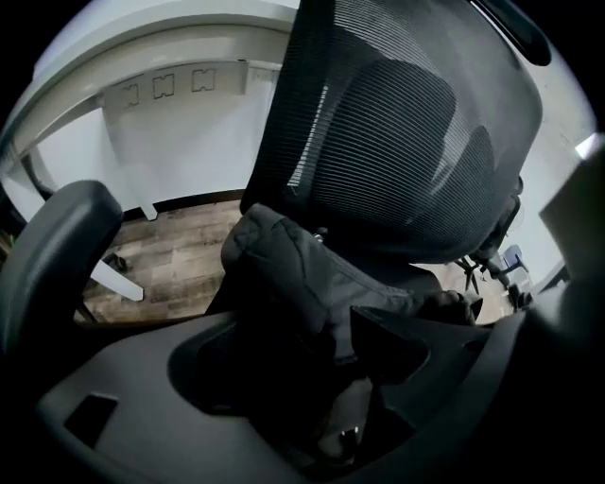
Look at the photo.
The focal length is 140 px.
Between pixel (202,234) and pixel (218,273), the one closer to the camera is pixel (218,273).
Pixel (187,138) appears at a camera distance of 19.3 inches.
Pixel (216,148) sits 23.2 inches from the camera.
Of pixel (204,206) and pixel (197,147), the one nearer the lens is pixel (197,147).
distance from pixel (218,273) to pixel (197,147) is roughly 24.8 inches
The range from the camera to pixel (185,164) is 22.1 inches.
The estimated distance from pixel (185,164) to pixel (216,148) is 7.1 inches.
